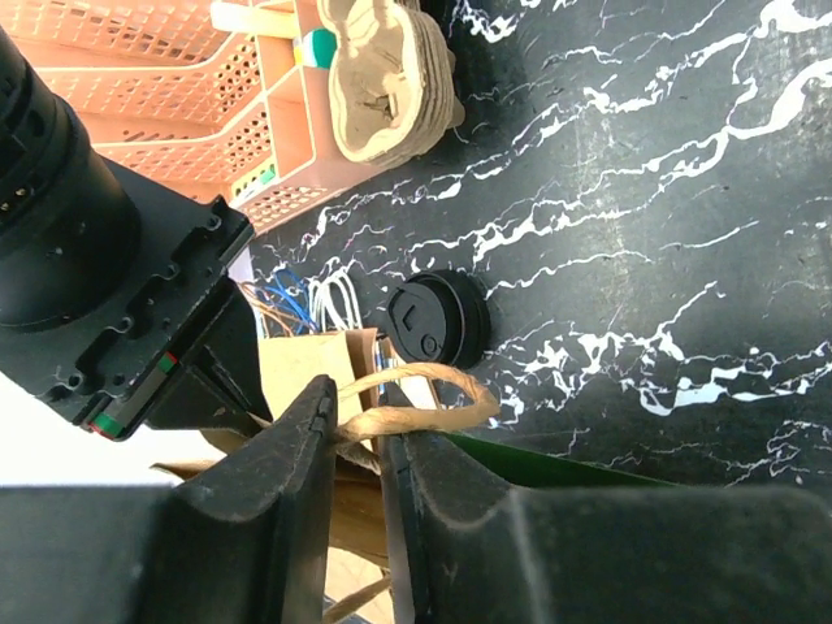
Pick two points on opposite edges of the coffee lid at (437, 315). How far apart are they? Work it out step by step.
Physical span: about 9.2 cm
Edges: (385, 308), (491, 324)
Apparent span = sqrt((491 - 385)^2 + (324 - 308)^2) = 107 px
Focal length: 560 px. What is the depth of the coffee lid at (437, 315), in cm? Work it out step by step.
Depth = focal length * physical span / apparent span = 560 * 9.2 / 107 = 48.1 cm
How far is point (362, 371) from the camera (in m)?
0.523
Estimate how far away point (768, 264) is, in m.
0.302
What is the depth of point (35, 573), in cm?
3.0
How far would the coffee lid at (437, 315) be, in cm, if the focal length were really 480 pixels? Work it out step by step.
Depth = focal length * physical span / apparent span = 480 * 9.2 / 107 = 41.3 cm
